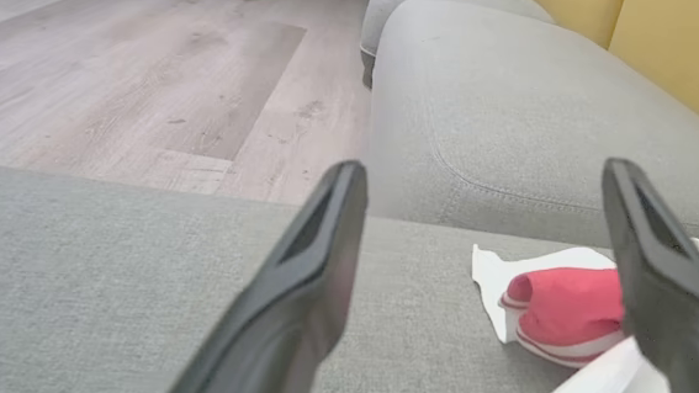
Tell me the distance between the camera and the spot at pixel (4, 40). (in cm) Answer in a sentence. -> I'd estimate 159.8 cm.
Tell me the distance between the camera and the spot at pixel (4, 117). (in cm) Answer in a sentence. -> I'd estimate 124.8 cm.
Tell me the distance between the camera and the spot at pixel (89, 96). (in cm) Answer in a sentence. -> I'd estimate 139.6 cm.
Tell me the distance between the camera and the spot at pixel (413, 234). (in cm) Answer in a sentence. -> I'd estimate 41.4 cm.
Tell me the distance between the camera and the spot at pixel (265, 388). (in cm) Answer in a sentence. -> I'd estimate 7.2 cm.
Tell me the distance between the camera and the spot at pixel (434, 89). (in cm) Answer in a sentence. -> I'd estimate 81.5 cm.
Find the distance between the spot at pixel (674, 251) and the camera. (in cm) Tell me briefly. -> Depth: 7.9 cm.
